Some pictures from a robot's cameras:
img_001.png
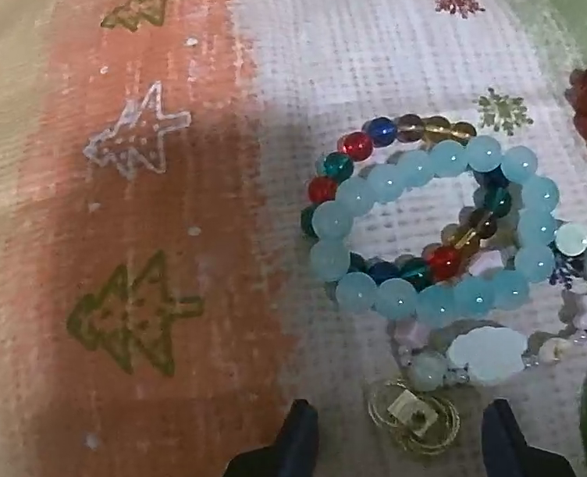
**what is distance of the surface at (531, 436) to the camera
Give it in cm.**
11.1 cm

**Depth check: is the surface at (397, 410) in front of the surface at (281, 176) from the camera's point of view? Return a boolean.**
True

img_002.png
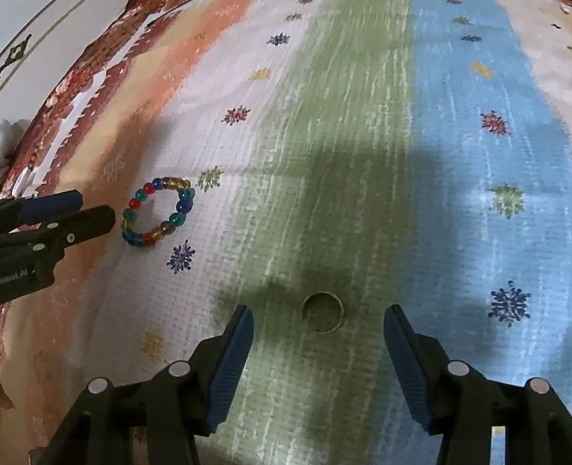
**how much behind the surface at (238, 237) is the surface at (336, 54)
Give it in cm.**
4.9 cm

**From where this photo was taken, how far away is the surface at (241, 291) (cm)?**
15.6 cm

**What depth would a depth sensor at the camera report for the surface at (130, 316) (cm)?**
17.2 cm

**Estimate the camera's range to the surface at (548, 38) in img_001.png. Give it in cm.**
17.1 cm

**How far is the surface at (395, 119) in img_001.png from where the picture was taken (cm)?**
15.5 cm

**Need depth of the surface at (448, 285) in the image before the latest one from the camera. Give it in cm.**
12.9 cm

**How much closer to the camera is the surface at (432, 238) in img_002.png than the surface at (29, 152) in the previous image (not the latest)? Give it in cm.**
3.2 cm

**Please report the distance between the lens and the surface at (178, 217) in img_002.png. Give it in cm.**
19.1 cm

